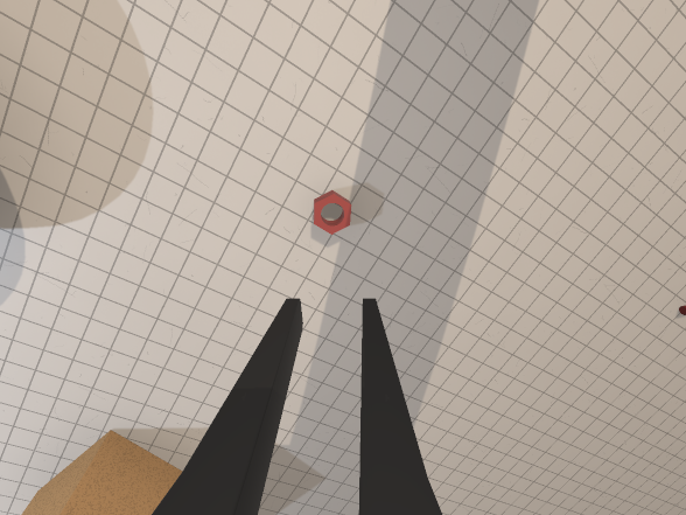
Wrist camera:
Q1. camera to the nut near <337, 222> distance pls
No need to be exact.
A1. about 0.20 m

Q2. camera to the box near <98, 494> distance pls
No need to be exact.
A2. about 0.21 m

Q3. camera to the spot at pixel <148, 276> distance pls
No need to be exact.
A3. about 0.20 m

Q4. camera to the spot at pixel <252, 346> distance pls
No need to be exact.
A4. about 0.23 m

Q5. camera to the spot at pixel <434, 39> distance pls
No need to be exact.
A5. about 0.17 m

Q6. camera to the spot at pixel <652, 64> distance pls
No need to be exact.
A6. about 0.19 m

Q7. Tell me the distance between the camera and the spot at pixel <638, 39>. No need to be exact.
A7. about 0.18 m

